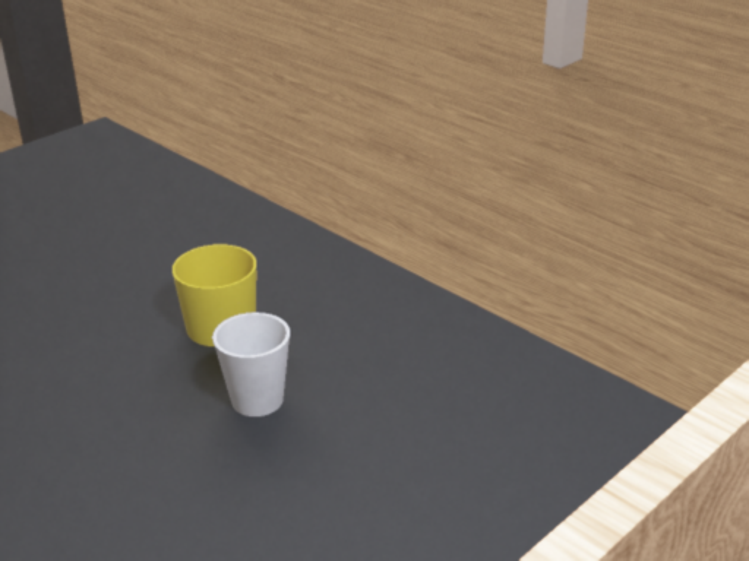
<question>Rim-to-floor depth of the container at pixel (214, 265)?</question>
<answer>7 centimetres.</answer>
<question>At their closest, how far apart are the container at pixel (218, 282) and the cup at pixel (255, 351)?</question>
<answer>6 centimetres.</answer>
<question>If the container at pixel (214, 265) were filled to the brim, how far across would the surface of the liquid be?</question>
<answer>8 centimetres.</answer>
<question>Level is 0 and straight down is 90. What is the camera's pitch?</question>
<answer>33 deg.</answer>
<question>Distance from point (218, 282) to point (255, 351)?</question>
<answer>15 centimetres.</answer>
